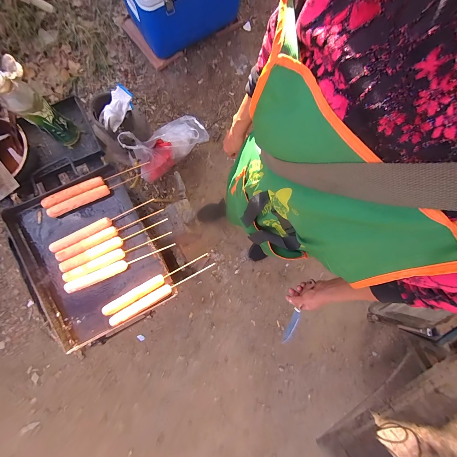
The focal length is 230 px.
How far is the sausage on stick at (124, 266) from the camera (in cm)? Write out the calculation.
Endpoints: (64, 290), (174, 243)
Physical size ≈ 31.2 cm
Apparent size = √((174 - 64)² + (290 - 243)²) = 120 px
Depth = focal length · physical size / apparent size = 230 · 31.2 / 120 = 59.8 cm
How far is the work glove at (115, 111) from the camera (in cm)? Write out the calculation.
Endpoints: (129, 91), (103, 126)
Physical size ≈ 18.3 cm
Apparent size = √((129 - 103)² + (126 - 91)²) = 44 px
Depth = focal length · physical size / apparent size = 230 · 18.3 / 44 = 95.7 cm
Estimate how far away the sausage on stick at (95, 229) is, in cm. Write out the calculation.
Endpoints: (50, 250), (153, 199)
Physical size ≈ 30.9 cm
Apparent size = √((153 - 50)² + (250 - 199)²) = 115 px
Depth = focal length · physical size / apparent size = 230 · 30.9 / 115 = 61.8 cm
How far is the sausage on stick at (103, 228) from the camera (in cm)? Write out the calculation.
Endpoints: (57, 260), (163, 208)
Physical size ≈ 31.5 cm
Apparent size = √((163 - 57)² + (260 - 208)²) = 118 px
Depth = focal length · physical size / apparent size = 230 · 31.5 / 118 = 61.4 cm
